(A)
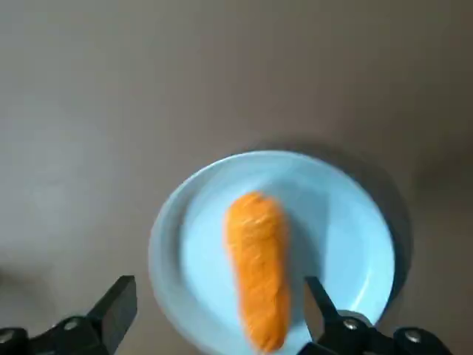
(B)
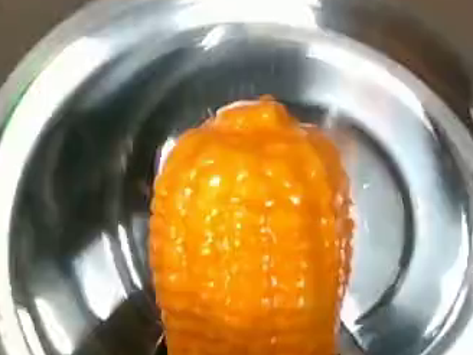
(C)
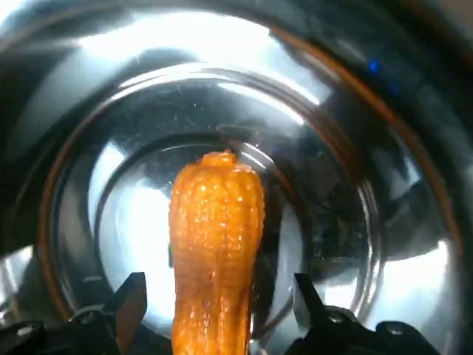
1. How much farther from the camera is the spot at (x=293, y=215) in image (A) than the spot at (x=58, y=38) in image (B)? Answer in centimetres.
6.4 centimeters
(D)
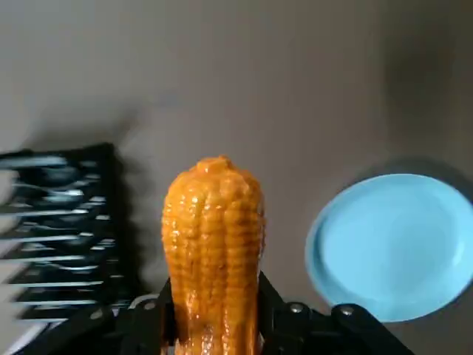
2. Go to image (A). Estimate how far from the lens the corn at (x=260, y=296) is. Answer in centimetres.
about 20.9 centimeters
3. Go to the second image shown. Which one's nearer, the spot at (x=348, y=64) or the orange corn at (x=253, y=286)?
the orange corn at (x=253, y=286)
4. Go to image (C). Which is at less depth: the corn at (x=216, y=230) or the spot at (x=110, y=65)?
the corn at (x=216, y=230)
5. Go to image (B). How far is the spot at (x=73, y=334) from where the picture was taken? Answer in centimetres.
about 19.7 centimeters
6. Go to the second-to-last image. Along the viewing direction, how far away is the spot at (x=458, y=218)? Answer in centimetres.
about 14.1 centimeters
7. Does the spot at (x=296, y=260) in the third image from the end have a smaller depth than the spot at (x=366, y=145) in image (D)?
yes
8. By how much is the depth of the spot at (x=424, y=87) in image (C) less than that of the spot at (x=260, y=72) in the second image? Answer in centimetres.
5.3 centimeters
